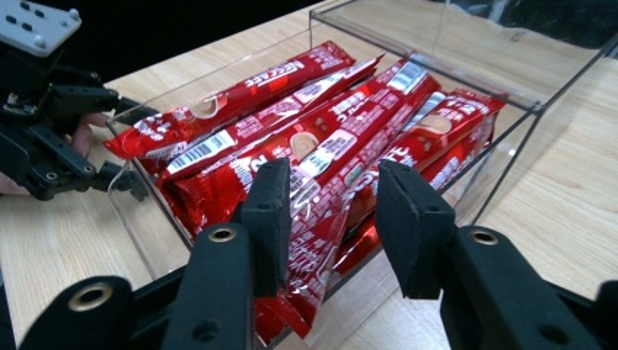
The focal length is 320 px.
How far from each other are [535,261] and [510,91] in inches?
4.82

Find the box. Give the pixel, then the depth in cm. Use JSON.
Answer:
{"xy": [452, 51], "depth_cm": 34.2}

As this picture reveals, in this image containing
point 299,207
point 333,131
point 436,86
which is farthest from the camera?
point 436,86

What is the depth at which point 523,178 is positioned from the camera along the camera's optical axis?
254mm

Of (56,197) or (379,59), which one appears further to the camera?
(56,197)

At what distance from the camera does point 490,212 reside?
233mm

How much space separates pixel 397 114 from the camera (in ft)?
0.50

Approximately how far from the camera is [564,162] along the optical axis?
0.26 meters

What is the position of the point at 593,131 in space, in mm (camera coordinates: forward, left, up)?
(288, -261, 39)

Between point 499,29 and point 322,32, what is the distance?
7.68 inches

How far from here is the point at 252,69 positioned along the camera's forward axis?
0.647ft

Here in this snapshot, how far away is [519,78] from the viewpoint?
1.002 feet

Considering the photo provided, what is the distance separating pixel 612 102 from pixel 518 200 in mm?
188

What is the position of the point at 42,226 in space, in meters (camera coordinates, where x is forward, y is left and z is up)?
(0.243, 0.205, -0.040)

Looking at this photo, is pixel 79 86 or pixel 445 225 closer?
pixel 445 225

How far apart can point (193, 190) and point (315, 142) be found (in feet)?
0.18

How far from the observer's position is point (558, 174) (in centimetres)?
25.6

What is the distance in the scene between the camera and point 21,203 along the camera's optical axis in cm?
26.0
